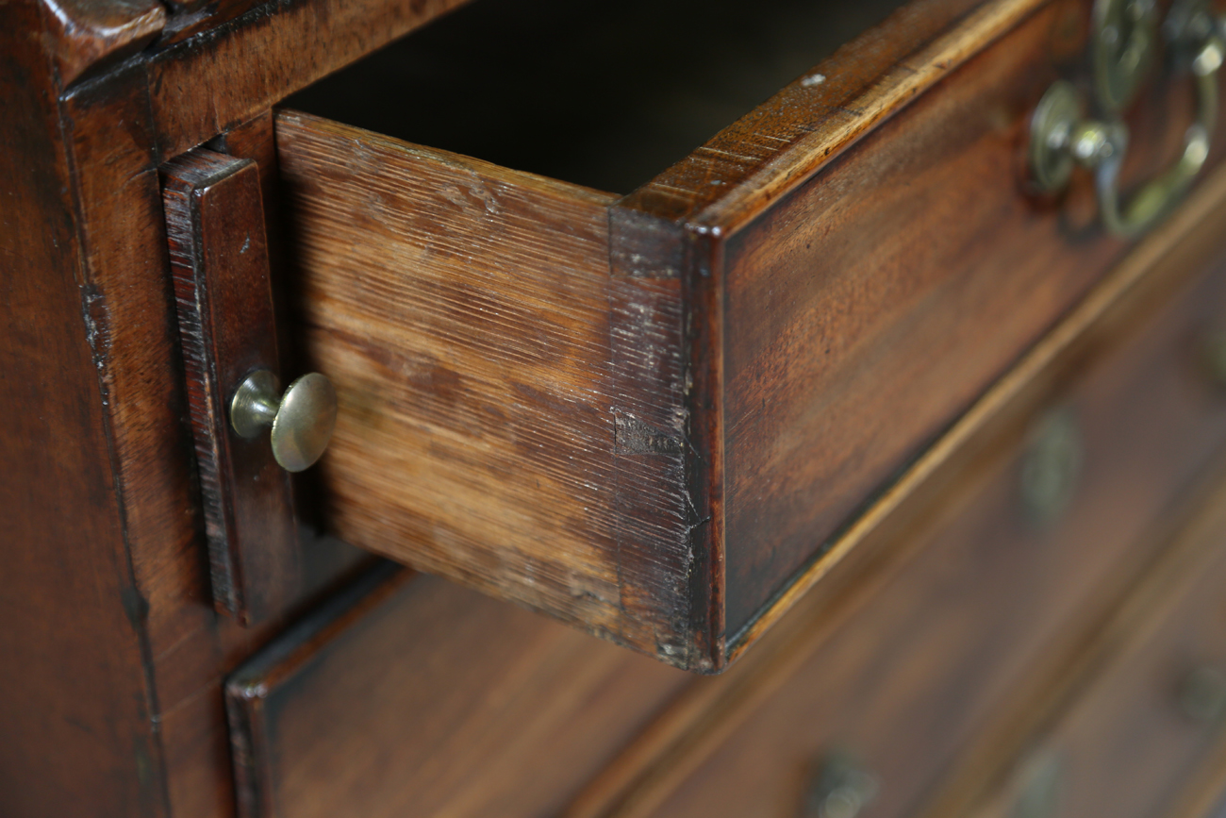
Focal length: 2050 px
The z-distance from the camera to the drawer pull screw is 15.1in.
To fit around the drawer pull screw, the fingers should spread 0.8in.
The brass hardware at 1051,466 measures 0.8in across.
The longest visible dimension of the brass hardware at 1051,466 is 1.6in.
